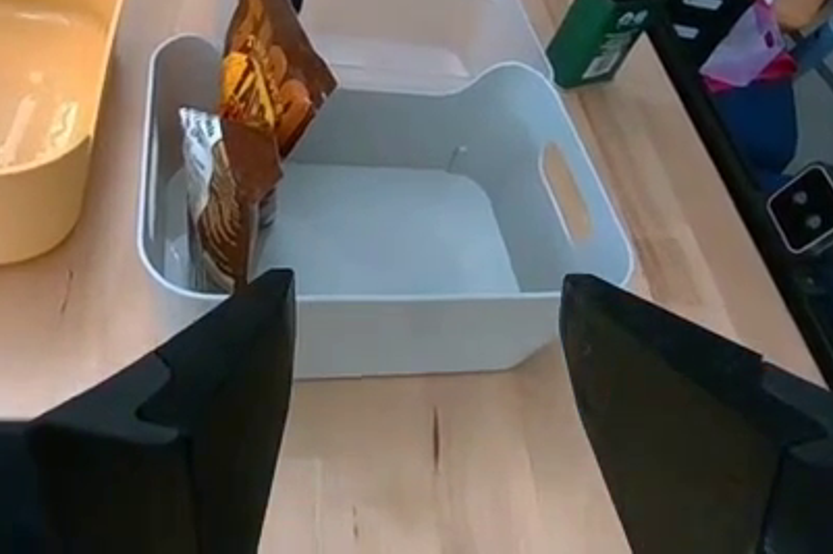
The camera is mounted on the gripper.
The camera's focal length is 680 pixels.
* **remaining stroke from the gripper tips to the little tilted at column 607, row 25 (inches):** 13.9
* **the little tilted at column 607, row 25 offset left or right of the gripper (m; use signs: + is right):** 0.156
